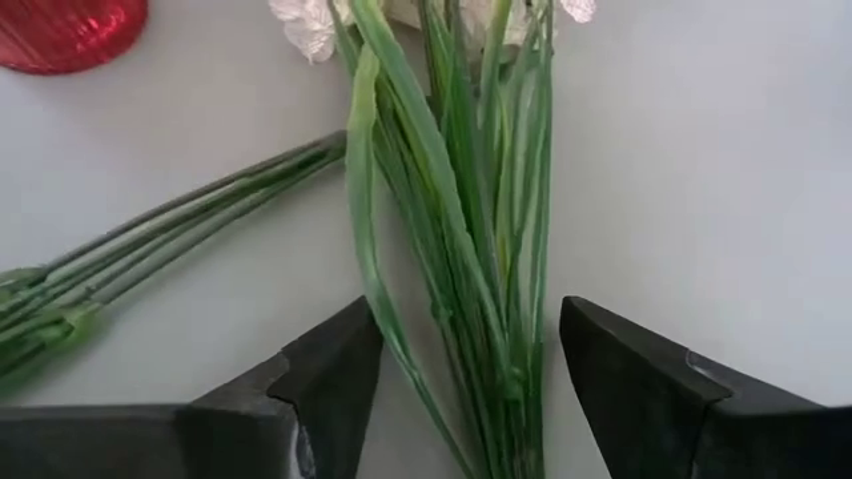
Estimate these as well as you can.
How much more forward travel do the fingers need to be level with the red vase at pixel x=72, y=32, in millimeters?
38 millimeters

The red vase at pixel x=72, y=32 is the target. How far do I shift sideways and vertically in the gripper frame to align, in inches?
left 4.4 inches; up 2.8 inches

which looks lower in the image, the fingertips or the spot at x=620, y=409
the spot at x=620, y=409

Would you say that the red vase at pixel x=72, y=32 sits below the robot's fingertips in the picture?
no

